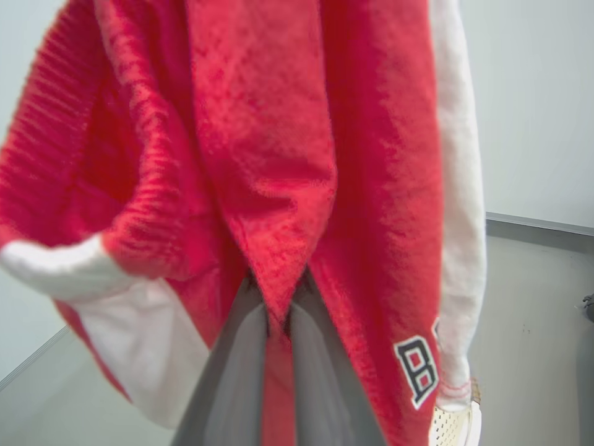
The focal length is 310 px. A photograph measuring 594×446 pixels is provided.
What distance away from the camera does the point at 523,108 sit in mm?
588

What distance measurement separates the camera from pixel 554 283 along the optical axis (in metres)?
0.64

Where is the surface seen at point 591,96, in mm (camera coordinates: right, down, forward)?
(497, -214, 532)

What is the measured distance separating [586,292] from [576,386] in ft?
0.72

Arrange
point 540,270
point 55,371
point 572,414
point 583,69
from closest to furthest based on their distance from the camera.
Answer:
1. point 572,414
2. point 583,69
3. point 55,371
4. point 540,270

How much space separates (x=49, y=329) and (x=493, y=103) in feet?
3.38

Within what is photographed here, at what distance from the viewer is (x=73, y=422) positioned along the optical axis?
50.1cm

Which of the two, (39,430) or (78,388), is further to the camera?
(78,388)

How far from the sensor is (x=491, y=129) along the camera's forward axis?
24.81 inches

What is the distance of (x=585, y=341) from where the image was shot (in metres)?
0.54

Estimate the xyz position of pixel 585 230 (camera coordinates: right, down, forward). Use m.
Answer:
(0.593, 0.016, 0.658)

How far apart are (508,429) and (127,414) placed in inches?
24.08

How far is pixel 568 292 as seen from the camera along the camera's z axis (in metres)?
0.62

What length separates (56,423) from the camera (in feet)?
1.64

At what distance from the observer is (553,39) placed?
1.681 feet

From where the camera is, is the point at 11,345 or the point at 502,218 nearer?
the point at 11,345

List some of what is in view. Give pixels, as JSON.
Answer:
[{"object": "basket", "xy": [450, 427]}, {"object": "red cloth", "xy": [268, 154]}]

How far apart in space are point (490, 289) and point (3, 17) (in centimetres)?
99.6
